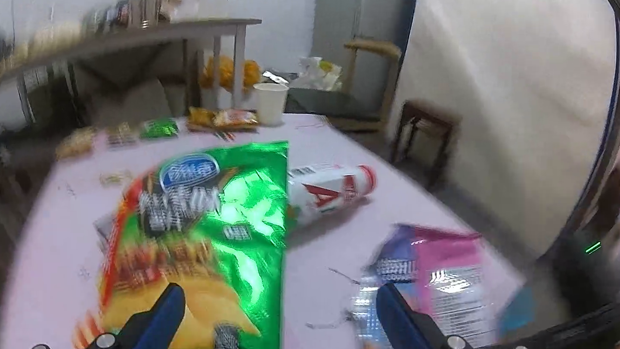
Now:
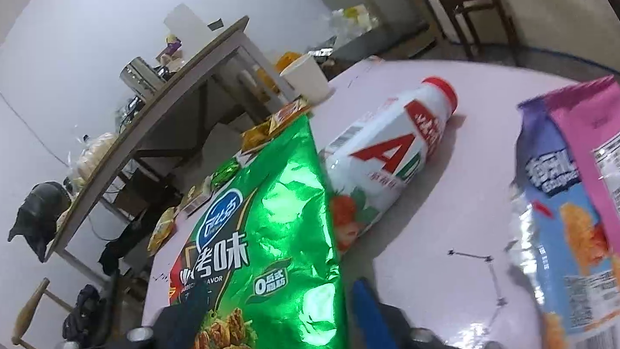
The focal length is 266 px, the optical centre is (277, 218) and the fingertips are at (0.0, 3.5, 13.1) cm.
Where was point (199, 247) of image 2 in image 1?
[163, 182]
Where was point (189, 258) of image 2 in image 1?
[151, 186]
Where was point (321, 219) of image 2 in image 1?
[281, 213]
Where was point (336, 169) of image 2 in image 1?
[289, 189]
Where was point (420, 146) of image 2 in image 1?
[338, 203]
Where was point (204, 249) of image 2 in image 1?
[179, 187]
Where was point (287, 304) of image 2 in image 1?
[247, 251]
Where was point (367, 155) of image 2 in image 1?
[311, 190]
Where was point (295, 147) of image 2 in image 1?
[274, 159]
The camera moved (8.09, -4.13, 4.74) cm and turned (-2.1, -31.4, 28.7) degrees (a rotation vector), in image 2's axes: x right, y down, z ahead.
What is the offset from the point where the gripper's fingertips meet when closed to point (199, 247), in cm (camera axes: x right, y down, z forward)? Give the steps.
In image 1: (163, 182)
Lens distortion: small
Corrected for the turn = (163, 182) rotated by (2.1, 31.4, -28.7) degrees = (304, 195)
Parallax in x = 304 - 199 = 105 px
Pixels from centre = 304 - 277 = 27 px
Depth = (focal length * move right - pixels from centre * move ahead) / parallax = (266 * 8.09 - 27 * 4.74) / 105 = (2151.94 - 127.98) / 105 = 2023.96 / 105 = 19.3 cm
Right of the camera ~ -5.8 cm
Down from the camera ~ 2.1 cm
From the fingertips = (right, down, depth) - fingertips = (-5.8, 2.1, 19.3) - (0.0, 3.5, 13.1) = (-5.8, -1.4, 6.2) cm
Would closing now pinch that exact spot? no
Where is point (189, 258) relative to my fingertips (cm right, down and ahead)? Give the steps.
In image 1: (151, 186)
Lens distortion: small
Corrected for the turn = (151, 186) rotated by (2.1, 31.4, -28.7) degrees = (297, 204)
Parallax in x = 297 - 189 = 108 px
Pixels from centre = 297 - 277 = 20 px
Depth = (focal length * move right - pixels from centre * move ahead) / parallax = (266 * 8.09 - 20 * 4.74) / 108 = (2151.94 - 94.8) / 108 = 2057.14 / 108 = 19.0 cm
Right of the camera ~ -6.6 cm
Down from the camera ~ 3.0 cm
From the fingertips = (right, down, depth) - fingertips = (-6.6, 3.0, 19.0) - (0.0, 3.5, 13.1) = (-6.6, -0.5, 5.9) cm
Would closing now pinch that exact spot? no
